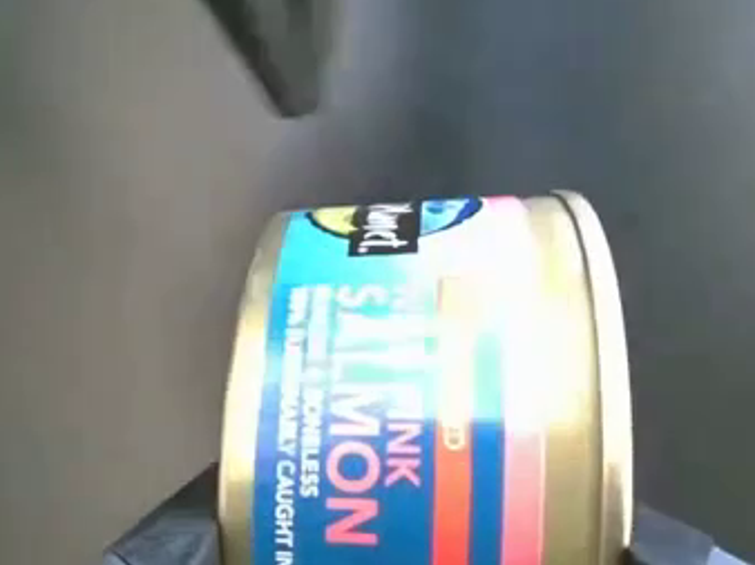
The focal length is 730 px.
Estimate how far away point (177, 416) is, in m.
0.25
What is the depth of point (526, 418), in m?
0.08
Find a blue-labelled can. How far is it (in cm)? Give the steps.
Location: (423, 496)
Edge pixels: (222, 475), (628, 475)
Apparent span = 628 - 222 = 406 px
Actual span ~ 4.5 cm
Depth = focal length * actual span / apparent span = 730 * 4.5 / 406 = 8.1 cm
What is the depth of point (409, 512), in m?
0.08
